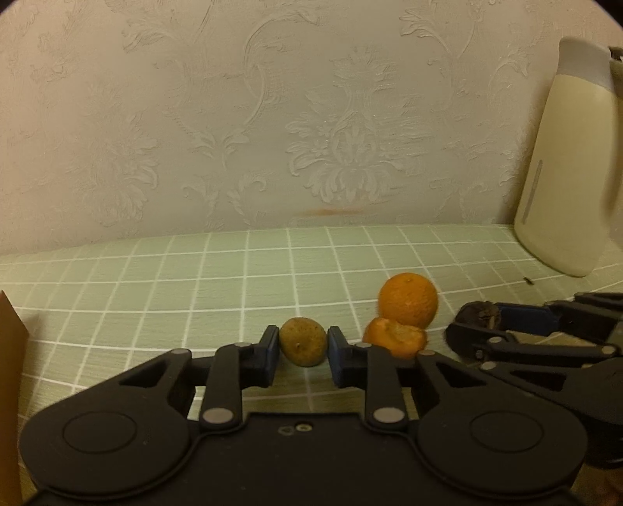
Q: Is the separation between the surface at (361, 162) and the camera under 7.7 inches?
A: No.
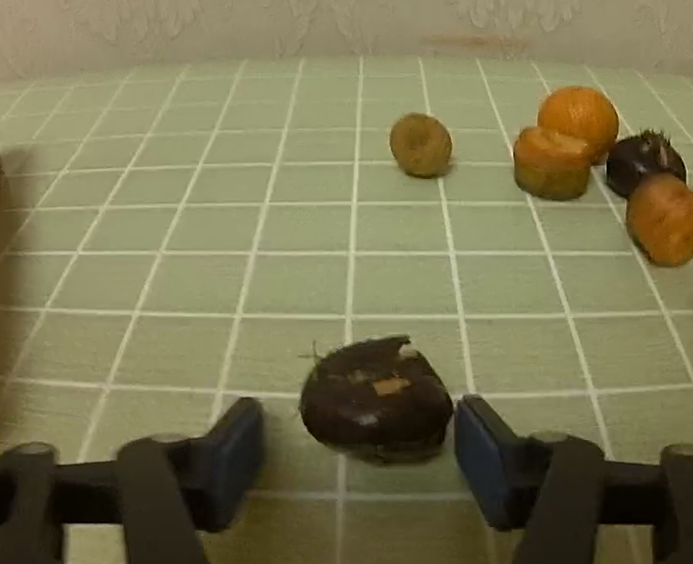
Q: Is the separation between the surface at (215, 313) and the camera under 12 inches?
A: Yes.
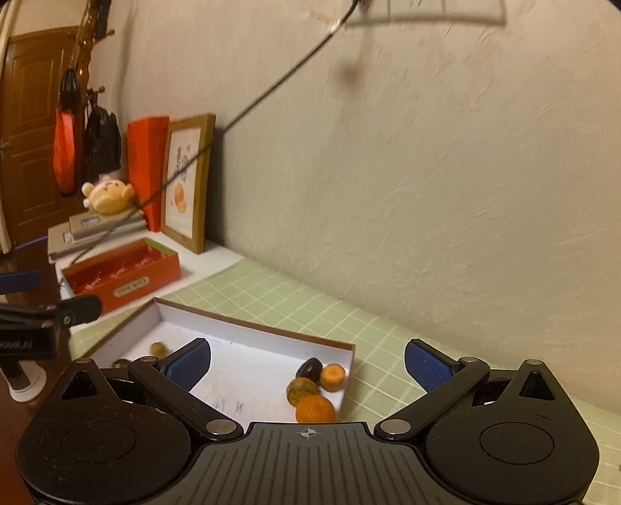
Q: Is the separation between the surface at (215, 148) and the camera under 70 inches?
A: Yes.
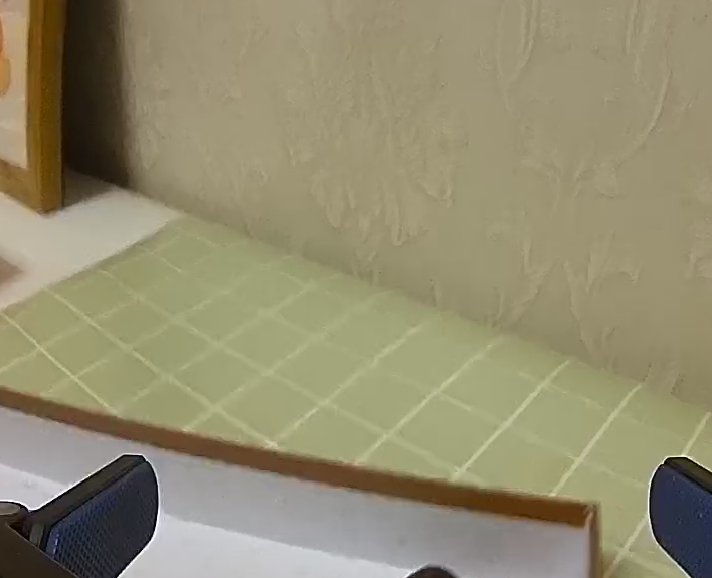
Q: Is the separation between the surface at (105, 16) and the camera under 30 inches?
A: Yes.
